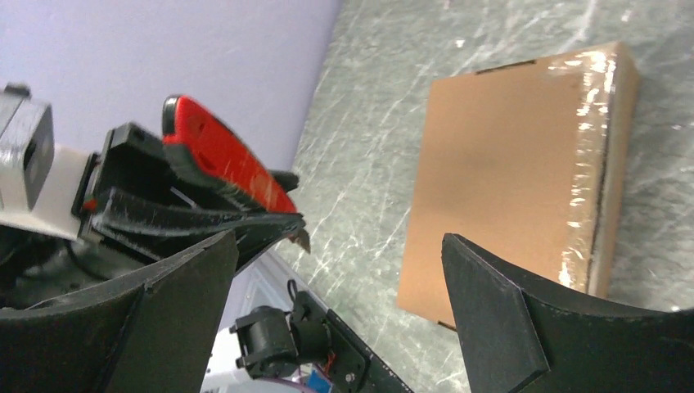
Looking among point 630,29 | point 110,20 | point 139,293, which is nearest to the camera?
point 139,293

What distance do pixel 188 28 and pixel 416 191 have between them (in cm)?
47.0

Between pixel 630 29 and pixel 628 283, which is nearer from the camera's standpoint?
pixel 628 283

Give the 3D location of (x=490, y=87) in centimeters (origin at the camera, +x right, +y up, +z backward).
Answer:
(13.4, 10.5, -34.7)

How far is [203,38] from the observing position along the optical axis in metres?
0.59

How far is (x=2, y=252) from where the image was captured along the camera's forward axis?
0.694ft

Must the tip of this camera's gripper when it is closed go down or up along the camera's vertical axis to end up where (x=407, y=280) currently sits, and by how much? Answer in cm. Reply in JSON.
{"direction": "down", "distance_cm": 7.5}

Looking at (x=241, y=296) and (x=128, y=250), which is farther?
(x=241, y=296)

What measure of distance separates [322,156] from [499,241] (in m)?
0.41

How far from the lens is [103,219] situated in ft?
0.59

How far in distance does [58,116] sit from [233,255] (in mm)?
545

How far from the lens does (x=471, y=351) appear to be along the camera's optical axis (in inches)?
4.44

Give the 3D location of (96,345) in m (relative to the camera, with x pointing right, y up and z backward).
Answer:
(-0.050, -0.029, -0.068)

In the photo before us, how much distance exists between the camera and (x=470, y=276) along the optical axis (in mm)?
113

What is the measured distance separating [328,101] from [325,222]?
232 millimetres

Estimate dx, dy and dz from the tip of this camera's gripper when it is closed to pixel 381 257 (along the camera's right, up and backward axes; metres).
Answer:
(0.046, -0.071, -0.360)

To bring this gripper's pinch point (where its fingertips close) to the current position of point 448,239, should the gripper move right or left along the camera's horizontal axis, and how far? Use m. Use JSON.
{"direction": "right", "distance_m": 0.043}

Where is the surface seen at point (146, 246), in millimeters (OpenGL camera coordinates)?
(-120, -30, -203)

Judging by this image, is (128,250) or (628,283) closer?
(128,250)

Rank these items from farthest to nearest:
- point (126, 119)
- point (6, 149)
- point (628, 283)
point (126, 119) → point (628, 283) → point (6, 149)

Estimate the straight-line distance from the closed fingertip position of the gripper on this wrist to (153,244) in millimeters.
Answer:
125

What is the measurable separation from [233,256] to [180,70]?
55.4cm

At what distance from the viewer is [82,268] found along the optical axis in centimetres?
22.5

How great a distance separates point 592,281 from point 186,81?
0.63m

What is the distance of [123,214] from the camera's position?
0.19 metres

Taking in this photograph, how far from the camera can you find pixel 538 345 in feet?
0.24

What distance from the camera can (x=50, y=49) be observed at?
48.8 cm
